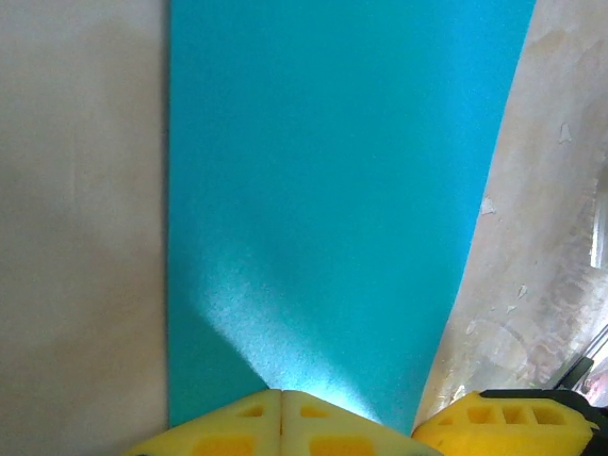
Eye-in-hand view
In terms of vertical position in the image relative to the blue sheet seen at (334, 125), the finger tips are further down.
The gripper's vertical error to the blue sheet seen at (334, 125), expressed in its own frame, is 61 mm up.
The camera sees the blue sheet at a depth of 74 mm.
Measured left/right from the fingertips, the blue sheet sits 9 mm to the right.
